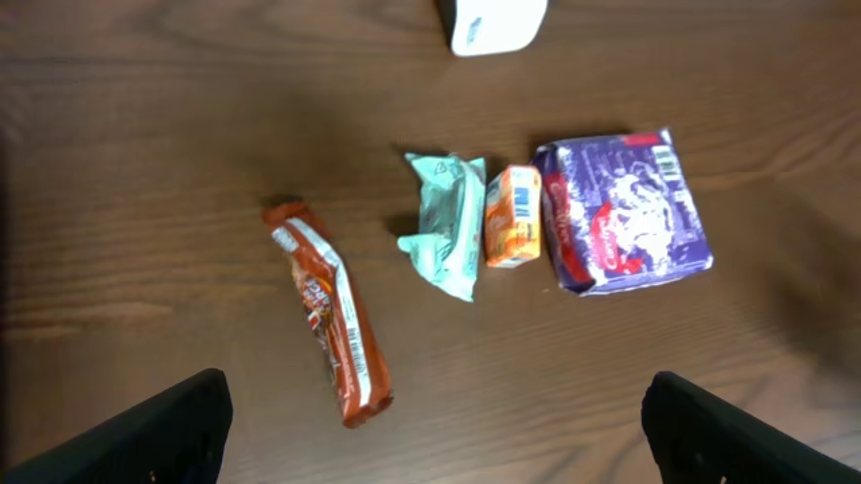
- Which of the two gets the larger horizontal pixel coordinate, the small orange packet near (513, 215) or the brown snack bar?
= the small orange packet
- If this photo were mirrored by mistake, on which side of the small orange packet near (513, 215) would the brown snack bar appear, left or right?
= right
